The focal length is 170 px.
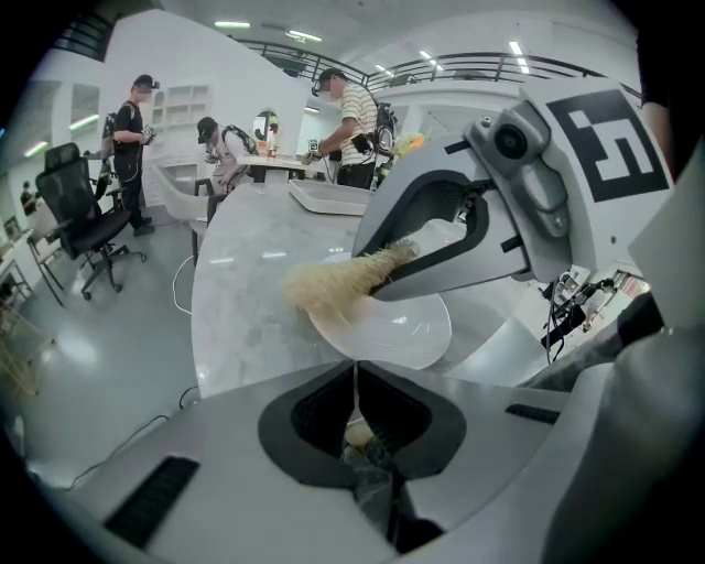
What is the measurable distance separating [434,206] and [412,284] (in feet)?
0.202

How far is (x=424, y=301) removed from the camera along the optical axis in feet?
0.588

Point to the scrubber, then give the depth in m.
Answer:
[331, 285], 0.098 m

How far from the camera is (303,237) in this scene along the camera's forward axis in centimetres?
23.6

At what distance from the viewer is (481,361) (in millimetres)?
142

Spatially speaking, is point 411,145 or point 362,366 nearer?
point 362,366

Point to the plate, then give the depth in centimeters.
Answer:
[397, 325], 15.2 centimeters

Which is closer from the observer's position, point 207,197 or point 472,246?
point 472,246

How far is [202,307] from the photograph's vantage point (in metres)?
0.109

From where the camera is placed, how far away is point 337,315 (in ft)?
0.462

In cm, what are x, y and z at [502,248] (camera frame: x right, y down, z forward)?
(8.0, -1.7, 7.2)

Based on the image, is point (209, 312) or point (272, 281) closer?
point (209, 312)

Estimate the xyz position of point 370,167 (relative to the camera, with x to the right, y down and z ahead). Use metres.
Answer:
(0.105, -0.736, 0.968)

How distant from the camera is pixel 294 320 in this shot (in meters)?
0.129

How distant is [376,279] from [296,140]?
376.0cm

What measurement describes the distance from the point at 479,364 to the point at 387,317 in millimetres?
114

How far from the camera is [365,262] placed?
4.13 inches

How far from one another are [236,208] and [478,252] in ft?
1.198

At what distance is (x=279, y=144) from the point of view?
7.798 feet
